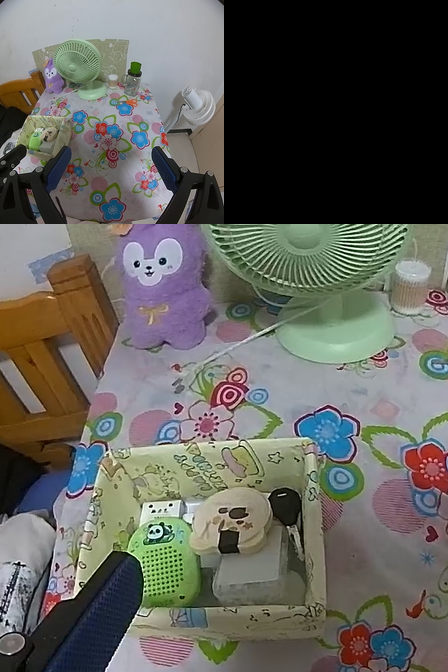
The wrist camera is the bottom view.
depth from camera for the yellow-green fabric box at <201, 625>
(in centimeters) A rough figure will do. approx. 28cm
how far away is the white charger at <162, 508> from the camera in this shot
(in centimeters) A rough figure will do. approx. 42cm
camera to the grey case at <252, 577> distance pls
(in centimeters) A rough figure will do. approx. 31cm
